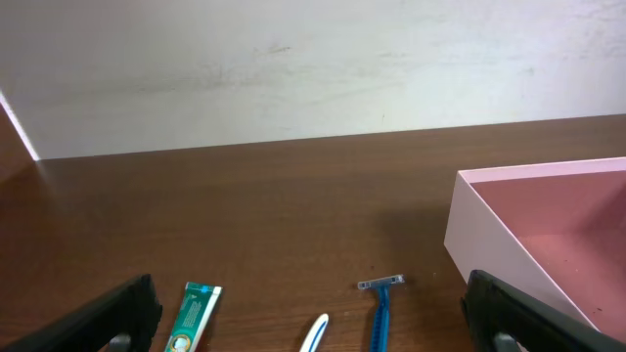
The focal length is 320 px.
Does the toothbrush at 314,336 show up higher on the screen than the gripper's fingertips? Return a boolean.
false

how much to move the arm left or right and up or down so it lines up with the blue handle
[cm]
right by 5.8 centimeters, then down by 15.2 centimeters

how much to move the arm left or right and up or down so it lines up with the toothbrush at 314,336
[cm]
right by 0.1 centimeters, then down by 15.5 centimeters

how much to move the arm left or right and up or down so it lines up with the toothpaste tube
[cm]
left by 10.6 centimeters, then down by 15.9 centimeters

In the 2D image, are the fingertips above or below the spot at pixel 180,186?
below

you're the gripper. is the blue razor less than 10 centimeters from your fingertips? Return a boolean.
false

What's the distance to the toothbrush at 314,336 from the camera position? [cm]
approx. 25.4 centimeters

